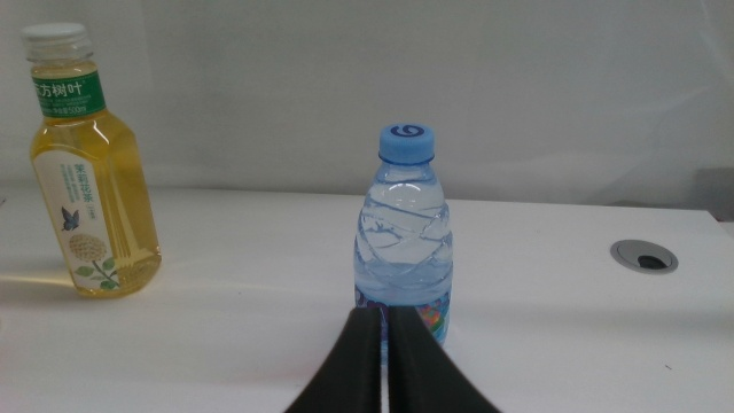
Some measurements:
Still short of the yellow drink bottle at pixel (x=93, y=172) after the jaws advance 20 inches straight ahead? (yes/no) no
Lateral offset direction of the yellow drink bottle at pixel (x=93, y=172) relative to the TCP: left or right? left
